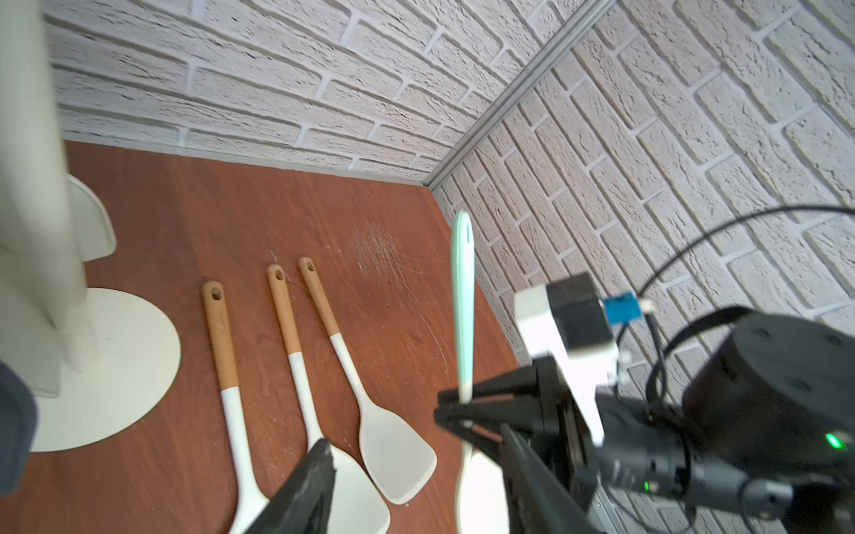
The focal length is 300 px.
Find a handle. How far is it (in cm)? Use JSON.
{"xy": [212, 290], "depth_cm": 36.3}
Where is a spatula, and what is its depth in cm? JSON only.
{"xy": [399, 457], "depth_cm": 40.4}
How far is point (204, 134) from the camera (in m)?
0.46
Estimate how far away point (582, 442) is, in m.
0.18
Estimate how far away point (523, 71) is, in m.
0.66
